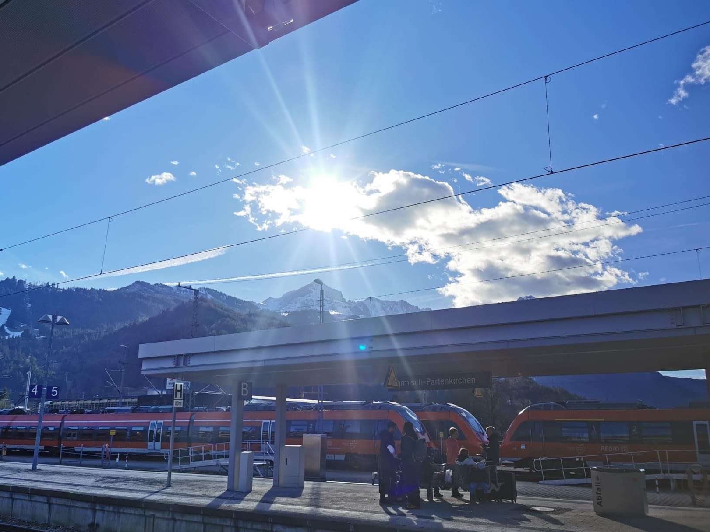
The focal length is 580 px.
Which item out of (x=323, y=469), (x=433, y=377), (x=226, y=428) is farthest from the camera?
(x=226, y=428)

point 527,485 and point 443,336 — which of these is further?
point 527,485

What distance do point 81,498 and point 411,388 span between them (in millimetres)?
7828

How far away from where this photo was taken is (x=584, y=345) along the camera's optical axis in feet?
36.5

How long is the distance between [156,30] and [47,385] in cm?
2511

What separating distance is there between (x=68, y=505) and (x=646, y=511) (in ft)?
40.1

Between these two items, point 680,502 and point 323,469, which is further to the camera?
point 323,469

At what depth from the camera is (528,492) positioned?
17911mm

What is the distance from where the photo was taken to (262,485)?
17364 mm

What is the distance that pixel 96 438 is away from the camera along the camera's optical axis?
38.0 metres

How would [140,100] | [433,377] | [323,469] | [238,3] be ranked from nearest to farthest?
[238,3] → [140,100] → [433,377] → [323,469]

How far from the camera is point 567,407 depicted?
86.3 ft

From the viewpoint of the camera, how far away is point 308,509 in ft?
39.6

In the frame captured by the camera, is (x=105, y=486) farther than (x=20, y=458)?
No

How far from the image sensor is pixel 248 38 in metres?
4.37

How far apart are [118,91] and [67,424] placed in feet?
133

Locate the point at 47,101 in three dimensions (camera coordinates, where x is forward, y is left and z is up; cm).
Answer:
(554, 294, 157)

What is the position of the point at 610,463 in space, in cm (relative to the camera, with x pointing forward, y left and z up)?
(2431, -1053, -817)

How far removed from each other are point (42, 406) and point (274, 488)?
14.8 metres

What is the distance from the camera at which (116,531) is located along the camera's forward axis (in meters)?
11.8

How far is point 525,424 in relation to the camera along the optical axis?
26.9 m

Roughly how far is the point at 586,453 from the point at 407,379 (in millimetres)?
14407

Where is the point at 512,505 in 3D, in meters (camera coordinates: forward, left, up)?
(13.28, -3.56, -5.42)
